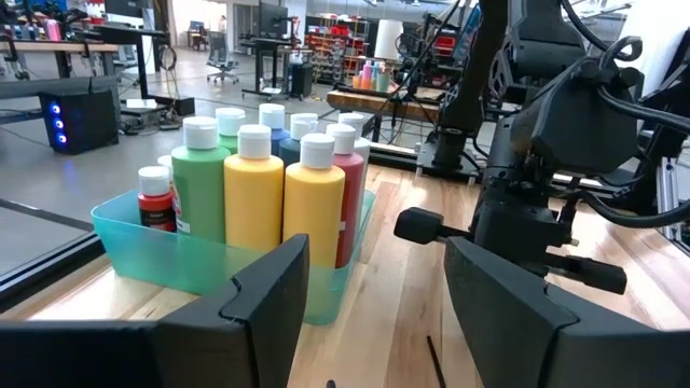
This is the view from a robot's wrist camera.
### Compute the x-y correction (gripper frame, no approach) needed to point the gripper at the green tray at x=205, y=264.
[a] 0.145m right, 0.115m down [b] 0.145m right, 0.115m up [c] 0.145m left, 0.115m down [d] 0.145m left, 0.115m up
c

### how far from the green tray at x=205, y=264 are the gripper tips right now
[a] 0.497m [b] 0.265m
b

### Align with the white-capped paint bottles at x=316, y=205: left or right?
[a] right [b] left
b

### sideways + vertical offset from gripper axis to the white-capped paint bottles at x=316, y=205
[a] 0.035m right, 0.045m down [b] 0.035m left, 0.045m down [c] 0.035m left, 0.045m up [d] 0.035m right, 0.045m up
b

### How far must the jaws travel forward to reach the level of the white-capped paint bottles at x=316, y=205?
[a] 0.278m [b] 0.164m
b

